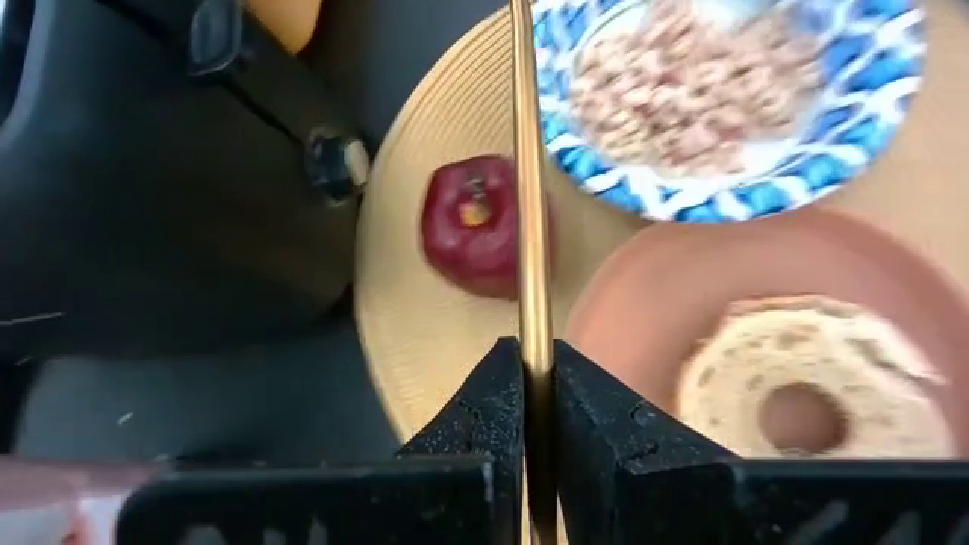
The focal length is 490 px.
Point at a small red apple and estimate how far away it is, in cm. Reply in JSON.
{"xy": [470, 218], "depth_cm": 20.4}
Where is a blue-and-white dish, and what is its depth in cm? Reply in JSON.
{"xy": [869, 31], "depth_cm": 23.1}
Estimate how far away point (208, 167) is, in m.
0.17
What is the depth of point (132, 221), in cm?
15.4
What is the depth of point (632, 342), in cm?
25.0
